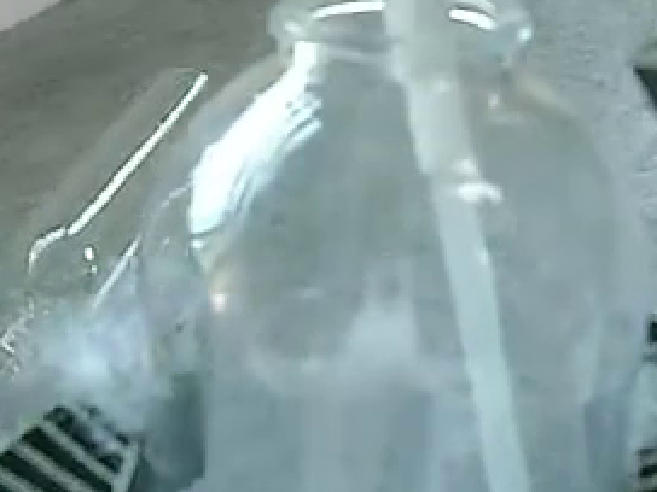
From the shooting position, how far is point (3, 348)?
31.3 centimetres

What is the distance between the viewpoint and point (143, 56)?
1.405ft

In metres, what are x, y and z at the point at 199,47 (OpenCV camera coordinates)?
(-0.051, -0.079, 0.425)

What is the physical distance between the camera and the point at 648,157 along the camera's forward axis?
1.069 ft

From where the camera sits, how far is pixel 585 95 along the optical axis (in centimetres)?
35.6

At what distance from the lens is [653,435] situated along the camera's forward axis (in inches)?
4.07

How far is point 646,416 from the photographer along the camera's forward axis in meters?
0.106

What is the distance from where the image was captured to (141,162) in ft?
1.218

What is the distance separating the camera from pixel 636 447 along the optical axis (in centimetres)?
10.3

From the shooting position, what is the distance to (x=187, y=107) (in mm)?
393
